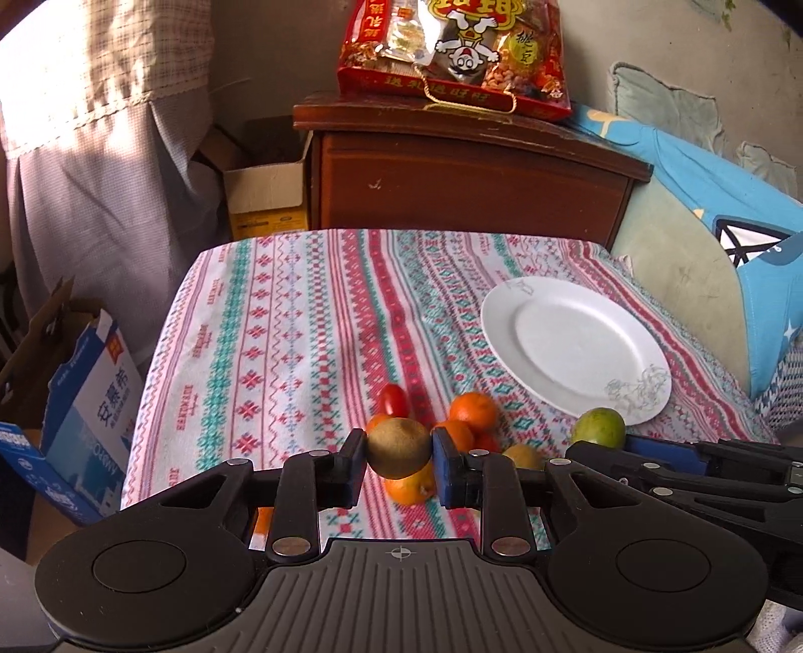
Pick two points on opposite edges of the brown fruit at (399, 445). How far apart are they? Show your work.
Real size ≈ 2.3 cm
Edge pixels: (399, 418), (399, 478)
Size in the image = 478 − 418 = 60 px
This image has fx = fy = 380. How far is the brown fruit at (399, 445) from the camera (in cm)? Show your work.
Distance from the camera = focal length × real size / size in the image = 380 × 2.3 / 60 = 14.6 cm
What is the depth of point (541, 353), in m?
0.32
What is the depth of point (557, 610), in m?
0.04
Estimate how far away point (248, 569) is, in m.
0.05
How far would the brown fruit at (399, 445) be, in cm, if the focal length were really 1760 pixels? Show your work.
Distance from the camera = focal length × real size / size in the image = 1760 × 2.3 / 60 = 67.5 cm
